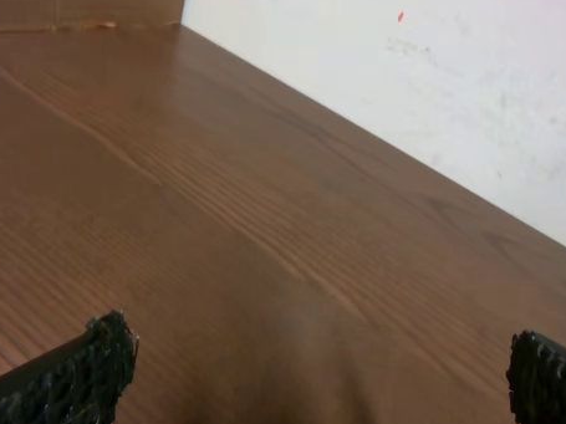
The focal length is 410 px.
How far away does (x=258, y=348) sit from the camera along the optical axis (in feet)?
0.902

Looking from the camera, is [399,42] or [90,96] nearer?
[90,96]

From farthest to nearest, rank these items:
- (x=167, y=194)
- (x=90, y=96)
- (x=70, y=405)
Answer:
(x=90, y=96), (x=167, y=194), (x=70, y=405)

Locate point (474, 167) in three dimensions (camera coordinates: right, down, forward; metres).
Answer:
(0.276, -0.065, 0.558)

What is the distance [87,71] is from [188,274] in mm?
312

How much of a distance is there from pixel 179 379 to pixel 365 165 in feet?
1.194

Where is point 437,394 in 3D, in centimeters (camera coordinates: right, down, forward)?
(11.4, 13.5, 28.7)

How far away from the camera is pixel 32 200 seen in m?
0.313

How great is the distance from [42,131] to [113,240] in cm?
14.5

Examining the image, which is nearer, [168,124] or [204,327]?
[204,327]

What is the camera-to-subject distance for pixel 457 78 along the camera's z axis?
0.523 meters

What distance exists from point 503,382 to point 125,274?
0.305 meters

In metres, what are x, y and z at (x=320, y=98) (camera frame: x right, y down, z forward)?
(0.060, -0.178, 0.634)

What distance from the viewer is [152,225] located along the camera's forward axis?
1.084 ft

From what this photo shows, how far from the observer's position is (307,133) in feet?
1.780

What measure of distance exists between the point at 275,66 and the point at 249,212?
35.6 cm

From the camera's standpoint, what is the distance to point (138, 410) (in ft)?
0.738

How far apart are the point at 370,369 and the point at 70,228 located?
0.783ft

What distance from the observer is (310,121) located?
573 millimetres

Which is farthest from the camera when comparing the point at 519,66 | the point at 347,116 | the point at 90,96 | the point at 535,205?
the point at 347,116

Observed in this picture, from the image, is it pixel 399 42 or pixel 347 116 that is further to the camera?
pixel 347 116

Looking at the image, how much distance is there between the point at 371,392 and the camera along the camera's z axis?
0.274 metres

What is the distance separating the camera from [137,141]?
409mm
